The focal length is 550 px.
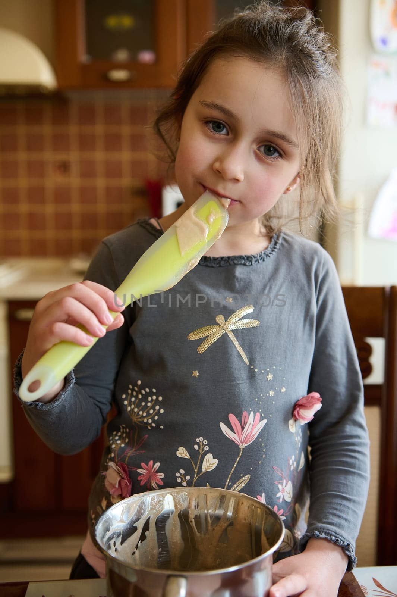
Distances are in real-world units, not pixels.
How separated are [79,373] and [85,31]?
169cm

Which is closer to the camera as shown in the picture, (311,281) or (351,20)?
(311,281)

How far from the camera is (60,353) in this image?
473 mm

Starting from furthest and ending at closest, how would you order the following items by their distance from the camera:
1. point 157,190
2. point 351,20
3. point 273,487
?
1. point 157,190
2. point 351,20
3. point 273,487

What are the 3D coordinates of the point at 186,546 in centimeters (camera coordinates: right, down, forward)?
(-1, 24, 53)

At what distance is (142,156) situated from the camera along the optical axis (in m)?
2.27

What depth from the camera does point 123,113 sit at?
7.39 ft

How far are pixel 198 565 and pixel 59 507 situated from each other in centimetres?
158

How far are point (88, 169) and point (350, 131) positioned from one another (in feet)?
3.50

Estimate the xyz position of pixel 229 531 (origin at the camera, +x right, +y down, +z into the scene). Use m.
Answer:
(0.03, 0.21, 0.50)

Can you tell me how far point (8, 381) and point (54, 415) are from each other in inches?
51.4

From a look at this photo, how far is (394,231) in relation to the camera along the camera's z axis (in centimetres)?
187

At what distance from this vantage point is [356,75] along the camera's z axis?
5.86 feet

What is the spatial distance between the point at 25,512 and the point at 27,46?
5.35 ft

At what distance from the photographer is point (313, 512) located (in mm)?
705

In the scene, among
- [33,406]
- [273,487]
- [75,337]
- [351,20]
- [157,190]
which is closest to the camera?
[75,337]

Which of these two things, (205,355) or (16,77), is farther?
(16,77)

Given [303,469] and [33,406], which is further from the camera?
[303,469]

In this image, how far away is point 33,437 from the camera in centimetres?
187

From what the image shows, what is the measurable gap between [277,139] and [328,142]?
17cm

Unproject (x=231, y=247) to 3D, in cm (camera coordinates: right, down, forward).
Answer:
(5, -7, 80)

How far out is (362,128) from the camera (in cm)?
181

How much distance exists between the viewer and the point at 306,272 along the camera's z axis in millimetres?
811
